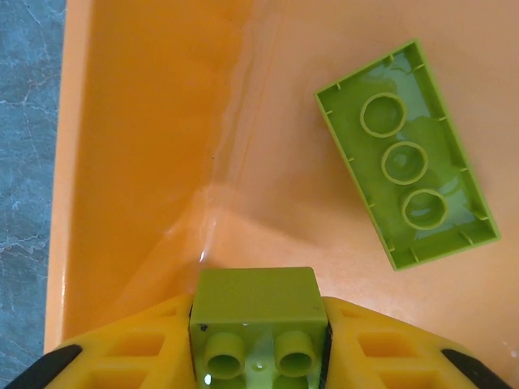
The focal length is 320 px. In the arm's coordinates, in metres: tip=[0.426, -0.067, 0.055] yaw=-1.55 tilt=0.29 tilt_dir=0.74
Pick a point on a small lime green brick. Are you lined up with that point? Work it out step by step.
Small lime green brick: pixel (255, 300)
Where the gripper would land: (259, 313)
Offset right in the picture ≈ 0.002 m
Offset up in the picture ≈ 0.013 m
Picture right, in the arm's axes = (cos(yaw), sin(yaw)) = (cos(-1.55), sin(-1.55)) = (0.021, -1.000)
Picture up, in the arm's axes = (-sin(yaw), cos(yaw)) = (1.000, 0.021)
Move = offset right · picture right + offset up · picture up = 0.002 · (0.021, -1.000) + 0.013 · (1.000, 0.021) = (0.013, -0.002) m
Goal = tip + move = (0.426, -0.067) + (0.013, -0.002) = (0.439, -0.069) m
Distance to move = √(0.013² + (-0.002)²) = 0.013 m
Lined up (within 0.02 m)? 0.013 < 0.02, so yes
